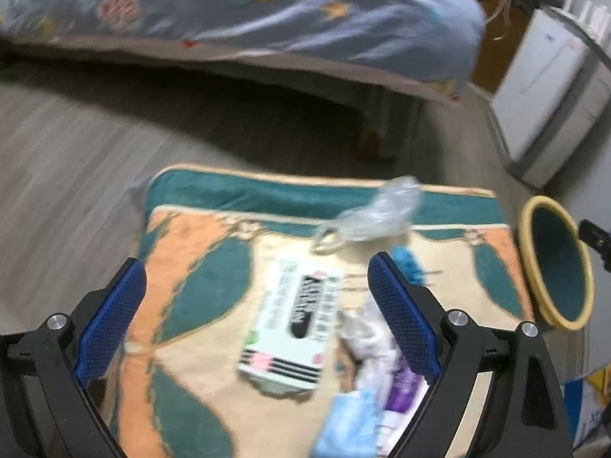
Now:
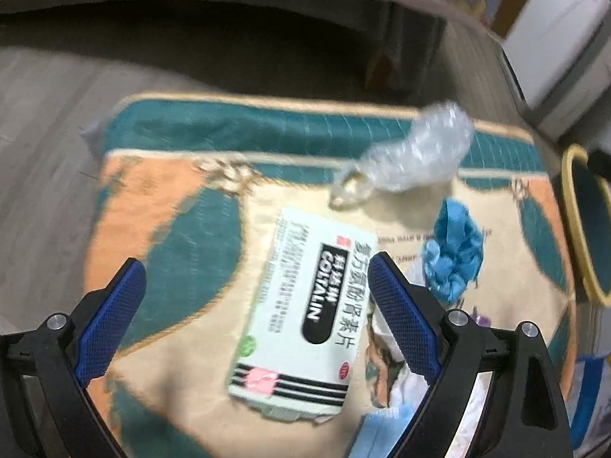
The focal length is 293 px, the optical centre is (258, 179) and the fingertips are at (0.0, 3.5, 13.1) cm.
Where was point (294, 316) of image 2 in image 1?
[283, 319]
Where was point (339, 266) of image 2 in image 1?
[315, 289]
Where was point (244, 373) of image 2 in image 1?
[249, 355]
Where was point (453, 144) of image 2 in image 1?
[404, 207]
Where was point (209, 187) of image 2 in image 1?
[229, 235]
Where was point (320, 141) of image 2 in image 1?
[308, 207]
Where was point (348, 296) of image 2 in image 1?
[321, 309]
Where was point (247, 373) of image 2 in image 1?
[251, 355]
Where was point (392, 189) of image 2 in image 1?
[357, 241]
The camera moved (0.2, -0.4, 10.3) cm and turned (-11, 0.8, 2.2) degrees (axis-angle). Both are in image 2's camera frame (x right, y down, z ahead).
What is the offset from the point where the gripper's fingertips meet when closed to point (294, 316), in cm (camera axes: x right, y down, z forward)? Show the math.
In image 1: (283, 319)
Lens distortion: too large to triangulate
Depth ≈ 16.0 cm
Right of the camera ≈ 2.1 cm
Down from the camera ≈ 8.2 cm
From the fingertips = (right, down, depth) − fingertips = (2.1, 8.2, 16.0) − (0.0, 3.5, 13.1) = (2.1, 4.7, 2.9) cm
Between the fingers? no
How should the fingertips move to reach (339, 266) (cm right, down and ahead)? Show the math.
In image 1: (315, 289)
Lens distortion: too large to triangulate
Depth ≈ 17.7 cm
Right of the camera ≈ 5.2 cm
Down from the camera ≈ 5.6 cm
From the fingertips = (right, down, depth) − fingertips = (5.2, 5.6, 17.7) − (0.0, 3.5, 13.1) = (5.2, 2.1, 4.6) cm
Between the fingers? no
